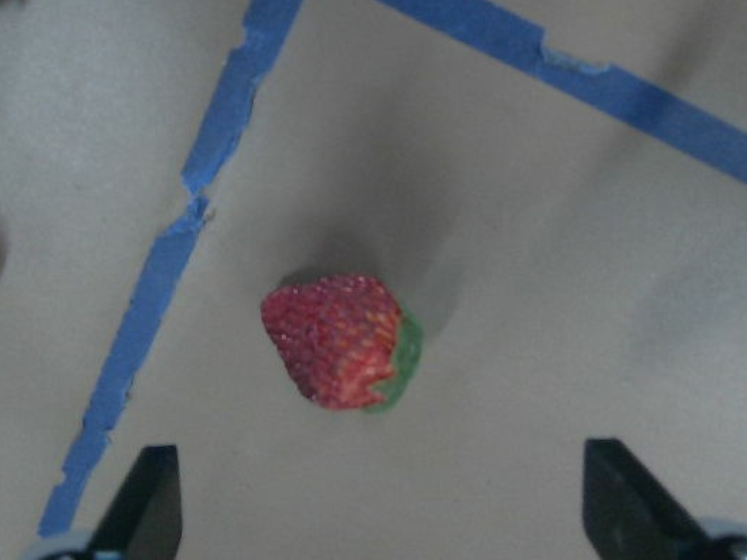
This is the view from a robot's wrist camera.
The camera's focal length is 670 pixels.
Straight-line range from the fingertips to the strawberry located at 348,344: 1.4 in.
